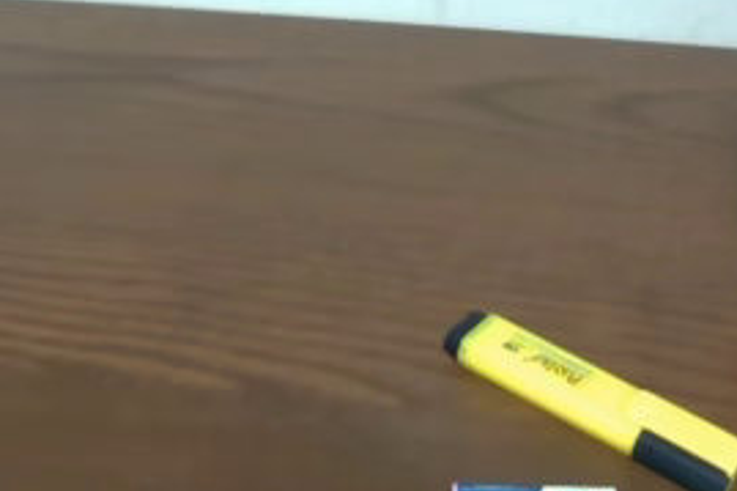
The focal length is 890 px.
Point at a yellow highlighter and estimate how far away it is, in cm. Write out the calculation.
Location: (645, 429)
Endpoints: (460, 324), (736, 476)
Apparent size = sqrt((736 - 460)**2 + (476 - 324)**2) = 315 px
Real size ~ 11.3 cm
Distance = focal length * real size / apparent size = 890 * 11.3 / 315 = 31.9 cm
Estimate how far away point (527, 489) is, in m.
0.282
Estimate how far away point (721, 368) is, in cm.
35.2
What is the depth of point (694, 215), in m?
0.437
